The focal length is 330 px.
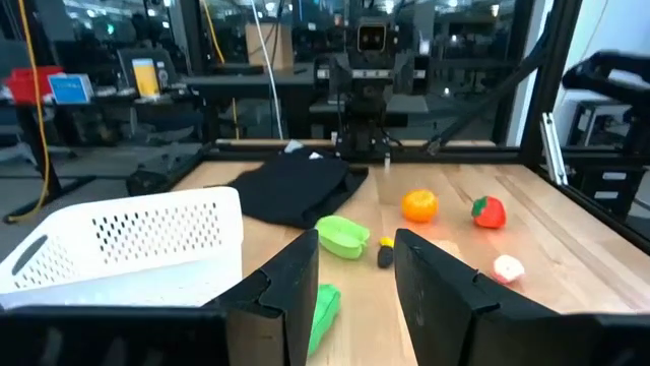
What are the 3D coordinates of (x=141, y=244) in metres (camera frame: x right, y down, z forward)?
(-0.225, 0.070, 0.395)

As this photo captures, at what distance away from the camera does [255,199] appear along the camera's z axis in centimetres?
53.7

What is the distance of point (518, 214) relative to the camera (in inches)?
20.14

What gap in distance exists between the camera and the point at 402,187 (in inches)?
23.83

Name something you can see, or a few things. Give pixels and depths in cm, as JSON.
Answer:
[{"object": "table", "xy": [355, 275], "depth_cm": 38.1}]

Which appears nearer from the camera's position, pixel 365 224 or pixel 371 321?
pixel 371 321

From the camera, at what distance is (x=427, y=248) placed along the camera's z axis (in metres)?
0.088

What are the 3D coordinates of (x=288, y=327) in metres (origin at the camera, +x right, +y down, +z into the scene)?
(-0.007, 0.026, 0.061)

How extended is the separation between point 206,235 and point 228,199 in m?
0.057

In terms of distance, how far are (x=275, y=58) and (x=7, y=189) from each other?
278.2 centimetres

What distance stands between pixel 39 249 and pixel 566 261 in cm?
57.5

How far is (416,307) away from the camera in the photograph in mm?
84

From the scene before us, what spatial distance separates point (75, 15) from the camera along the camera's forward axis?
10.541 ft

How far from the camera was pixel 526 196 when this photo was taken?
56.9 cm

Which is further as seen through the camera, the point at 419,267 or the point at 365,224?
the point at 365,224

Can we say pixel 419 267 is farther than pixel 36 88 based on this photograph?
No

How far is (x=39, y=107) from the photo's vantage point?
1.870 metres

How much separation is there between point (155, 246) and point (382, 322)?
0.927ft
